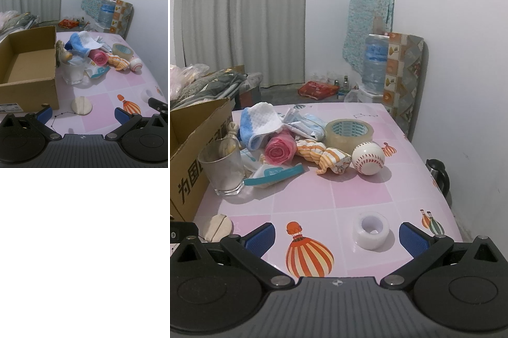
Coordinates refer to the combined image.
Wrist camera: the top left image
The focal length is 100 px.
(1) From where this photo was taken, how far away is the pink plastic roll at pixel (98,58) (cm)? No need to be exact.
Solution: About 30 cm from the camera.
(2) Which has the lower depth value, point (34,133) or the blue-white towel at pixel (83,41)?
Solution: Point (34,133), it seems.
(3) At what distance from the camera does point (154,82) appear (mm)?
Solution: That's 339 mm.
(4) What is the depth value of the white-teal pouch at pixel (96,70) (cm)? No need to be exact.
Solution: Its depth is about 29 cm.
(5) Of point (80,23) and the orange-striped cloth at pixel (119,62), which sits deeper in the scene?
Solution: Probably point (80,23).
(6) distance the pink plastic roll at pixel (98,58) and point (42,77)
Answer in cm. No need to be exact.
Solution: Approximately 19 cm.
